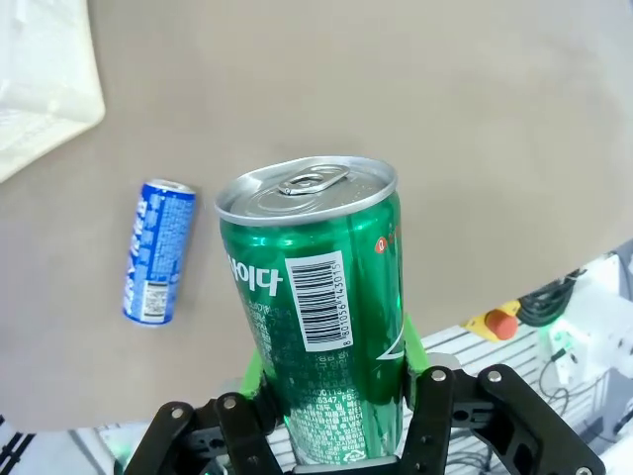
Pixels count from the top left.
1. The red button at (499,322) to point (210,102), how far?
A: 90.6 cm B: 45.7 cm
B: 45.7 cm
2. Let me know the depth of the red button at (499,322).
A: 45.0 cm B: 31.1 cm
A: 45.0 cm
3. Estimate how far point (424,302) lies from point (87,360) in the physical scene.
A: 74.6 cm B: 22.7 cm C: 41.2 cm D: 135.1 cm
C: 41.2 cm
